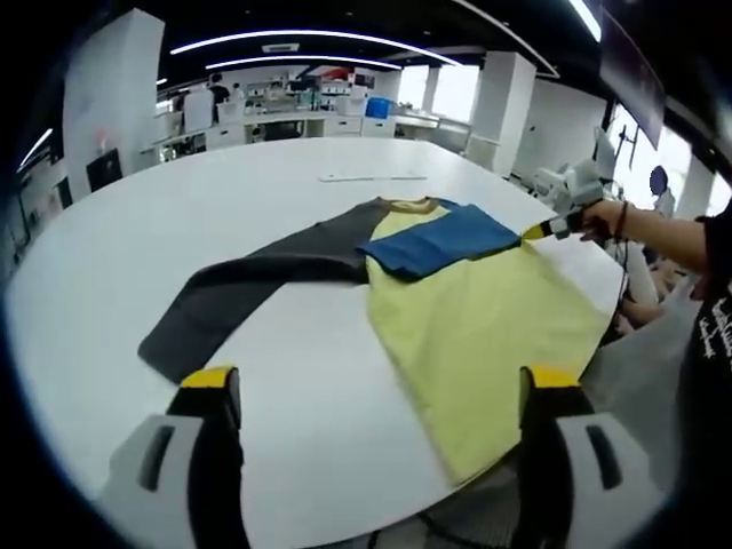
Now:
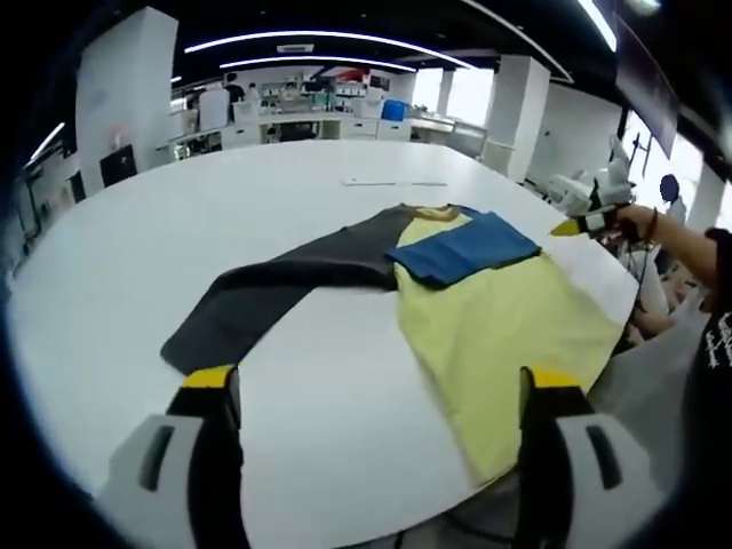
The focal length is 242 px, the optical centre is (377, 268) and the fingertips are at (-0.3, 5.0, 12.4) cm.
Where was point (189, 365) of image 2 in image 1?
[165, 364]
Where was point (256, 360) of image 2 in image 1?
[226, 357]
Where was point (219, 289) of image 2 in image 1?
[193, 287]
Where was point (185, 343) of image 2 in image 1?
[161, 342]
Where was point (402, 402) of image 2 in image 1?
[373, 398]
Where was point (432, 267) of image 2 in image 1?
[406, 259]
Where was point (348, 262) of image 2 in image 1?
[319, 256]
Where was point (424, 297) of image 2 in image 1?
[396, 290]
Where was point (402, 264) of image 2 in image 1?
[373, 257]
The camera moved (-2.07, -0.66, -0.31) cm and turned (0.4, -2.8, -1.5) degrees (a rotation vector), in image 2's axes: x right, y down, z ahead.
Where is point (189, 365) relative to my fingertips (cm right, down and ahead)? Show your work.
Match in image 1: (165, 364)
Lens distortion: too large to triangulate
Depth by eye ≈ 16.6 cm
Right of the camera ≈ -18.1 cm
Down from the camera ≈ 9.4 cm
Offset = (right, down, depth) − fingertips = (-18.1, 9.4, 16.6) − (-0.3, 5.0, 12.4) = (-17.8, 4.4, 4.2) cm
Would the fingertips close on that exact spot? no
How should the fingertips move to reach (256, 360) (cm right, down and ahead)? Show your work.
Match in image 1: (226, 357)
Lens distortion: too large to triangulate
Depth by eye ≈ 19.0 cm
Right of the camera ≈ -11.1 cm
Down from the camera ≈ 8.5 cm
Offset = (right, down, depth) − fingertips = (-11.1, 8.5, 19.0) − (-0.3, 5.0, 12.4) = (-10.8, 3.5, 6.6) cm
Would the fingertips close on that exact spot? no
